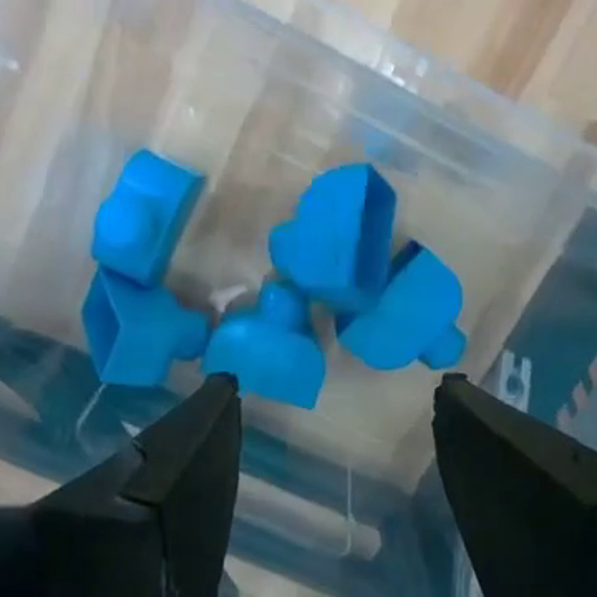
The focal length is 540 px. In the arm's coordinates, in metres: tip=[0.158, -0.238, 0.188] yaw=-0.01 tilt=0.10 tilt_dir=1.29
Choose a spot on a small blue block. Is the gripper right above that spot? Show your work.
Small blue block: pixel (264, 349)
Where the gripper would land: (304, 262)
Error right in the picture: about -0.020 m
Error up in the picture: about -0.045 m
Picture right, in the arm's axes = (cos(yaw), sin(yaw)) = (cos(-0.01), sin(-0.01)) = (1.000, -0.010)
Picture up, in the arm's axes = (-sin(yaw), cos(yaw)) = (0.010, 1.000)
Move = error right * picture right + error up * picture up = -0.020 * (1.000, -0.010) + (-0.045) * (0.010, 1.000) = (-0.020, -0.045) m
Goal = tip + move = (0.158, -0.238) + (-0.020, -0.045) = (0.138, -0.283) m
Distance to move = sqrt((-0.020)^2 + (-0.045)^2) = 0.049 m
Lined up (within 0.02 m)? 0.049 >= 0.02, so no
